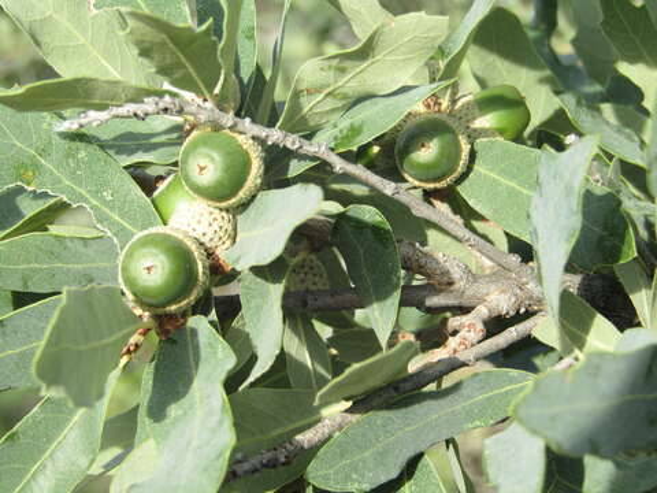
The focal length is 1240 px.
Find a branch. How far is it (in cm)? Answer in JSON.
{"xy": [303, 149], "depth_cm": 19.4}
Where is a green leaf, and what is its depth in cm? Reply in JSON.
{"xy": [362, 125], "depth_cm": 19.9}
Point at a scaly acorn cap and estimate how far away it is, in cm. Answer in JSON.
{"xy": [163, 270], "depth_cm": 18.7}
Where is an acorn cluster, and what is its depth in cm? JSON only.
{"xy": [192, 222], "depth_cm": 19.8}
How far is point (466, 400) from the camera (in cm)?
19.1
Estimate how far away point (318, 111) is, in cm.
20.4
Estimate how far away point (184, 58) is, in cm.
18.3
